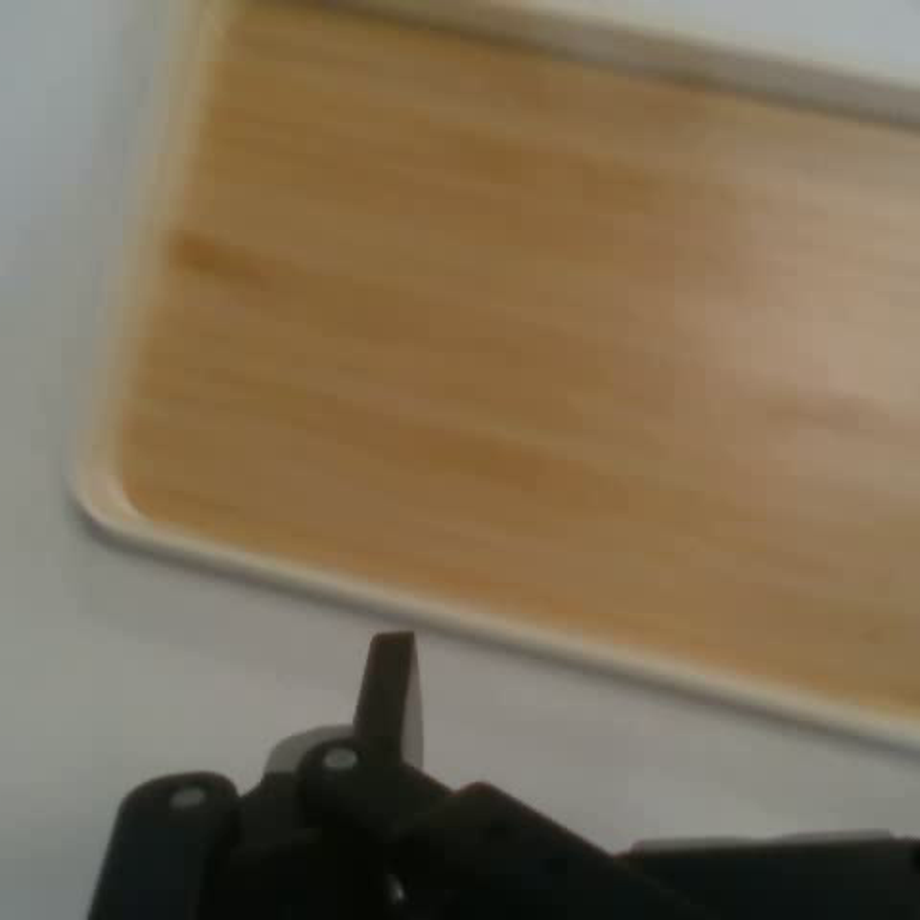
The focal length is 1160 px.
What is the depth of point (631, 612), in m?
0.36
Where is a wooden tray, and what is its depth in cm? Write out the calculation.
Position in the image: (597, 365)
Opposite edges: (527, 633), (667, 85)
Apparent size = √((667 − 527)² + (633 − 85)²) = 566 px
Physical size ≈ 18.2 cm
Depth = focal length × physical size / apparent size = 1160 × 18.2 / 566 = 37.3 cm
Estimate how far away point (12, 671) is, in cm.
37.2
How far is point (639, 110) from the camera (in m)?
0.38
